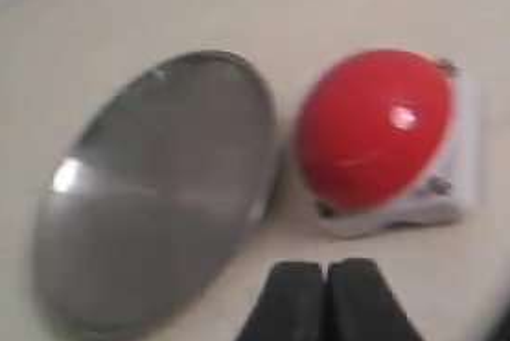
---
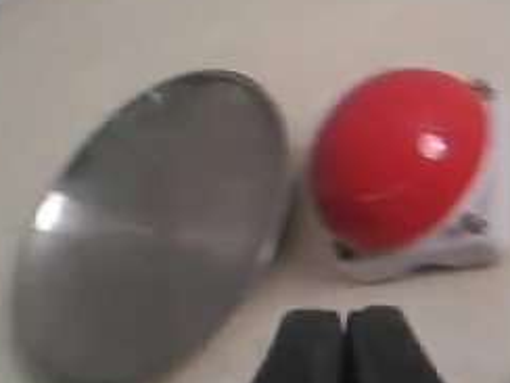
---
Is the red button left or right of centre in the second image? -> Right
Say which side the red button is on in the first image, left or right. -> Right
